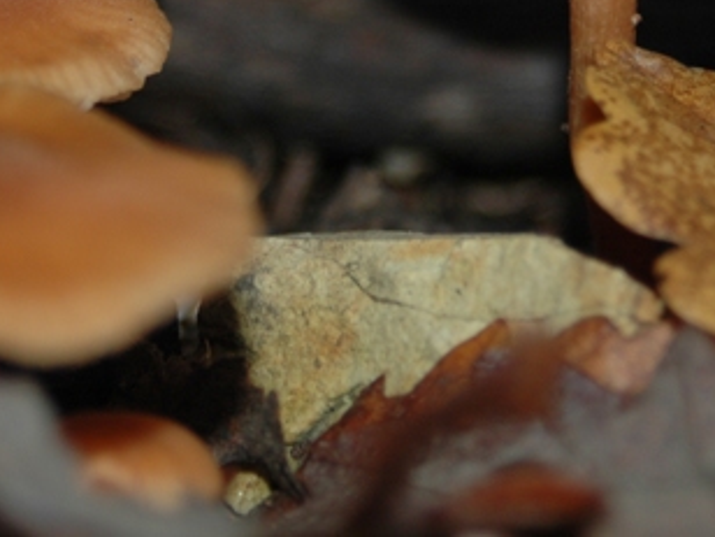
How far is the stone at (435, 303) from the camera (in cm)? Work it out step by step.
Opposite edges: (280, 425), (657, 297)
Physical size ≈ 3.0 cm
Size in the image = √((657 - 280)² + (425 - 297)²) = 398 px
Focal length ≈ 6160 px
Distance = focal length · physical size / size in the image = 6160 · 3.0 / 398 = 46.4 cm
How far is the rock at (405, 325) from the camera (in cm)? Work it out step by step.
Opposite edges: (280, 425), (657, 297)
Physical size ≈ 3.0 cm
Size in the image = √((657 - 280)² + (425 - 297)²) = 398 px
Distance = focal length · physical size / size in the image = 6160 · 3.0 / 398 = 46.4 cm
